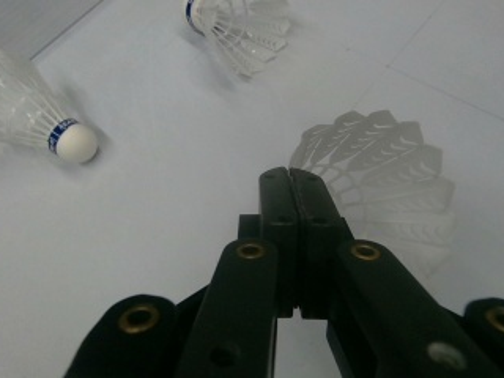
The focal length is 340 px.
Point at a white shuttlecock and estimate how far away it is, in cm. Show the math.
Position in the image: (5, 109)
Endpoints: (17, 142), (37, 69)
Apparent size = √((37 - 17)² + (142 - 69)²) = 76 px
Real size ≈ 5.1 cm
Distance = focal length × real size / apparent size = 340 × 5.1 / 76 = 22.8 cm
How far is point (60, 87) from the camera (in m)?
0.266
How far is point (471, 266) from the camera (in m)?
0.168
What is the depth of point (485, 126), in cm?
19.6
